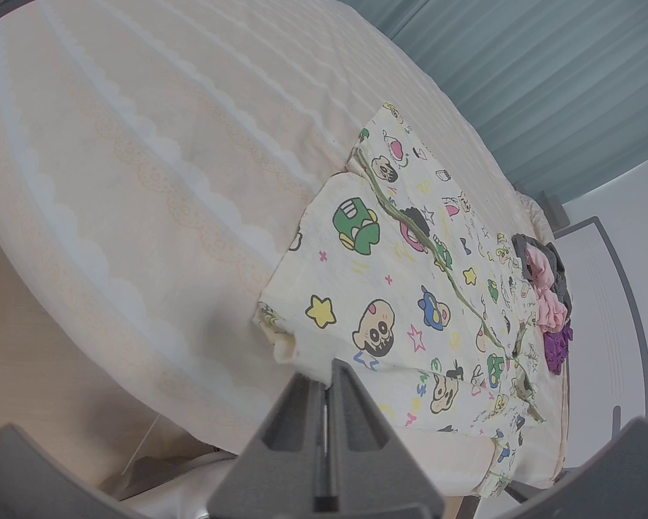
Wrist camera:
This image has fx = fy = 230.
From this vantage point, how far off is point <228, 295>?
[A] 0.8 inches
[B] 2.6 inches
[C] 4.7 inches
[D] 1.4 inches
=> C
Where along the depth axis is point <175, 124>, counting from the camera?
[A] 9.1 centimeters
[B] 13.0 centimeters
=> B
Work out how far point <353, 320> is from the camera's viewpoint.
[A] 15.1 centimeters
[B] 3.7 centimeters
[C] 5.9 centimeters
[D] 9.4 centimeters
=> A
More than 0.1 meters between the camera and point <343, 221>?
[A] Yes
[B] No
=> A
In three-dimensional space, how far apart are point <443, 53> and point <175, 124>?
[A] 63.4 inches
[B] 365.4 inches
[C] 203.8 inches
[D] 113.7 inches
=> A
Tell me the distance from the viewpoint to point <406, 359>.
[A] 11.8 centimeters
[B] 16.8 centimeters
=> B
